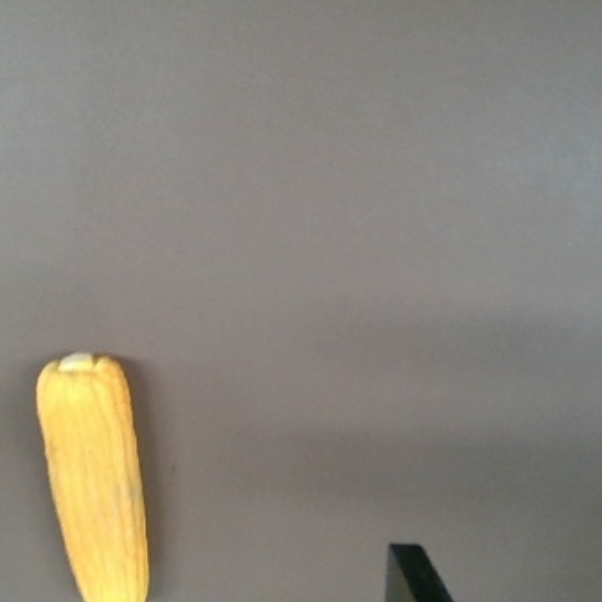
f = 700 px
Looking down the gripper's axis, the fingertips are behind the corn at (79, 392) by 206 mm.
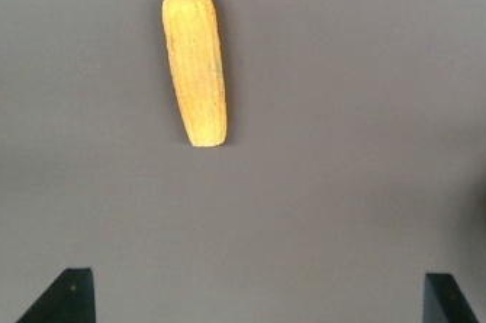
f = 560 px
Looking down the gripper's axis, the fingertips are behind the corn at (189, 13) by 373 mm.
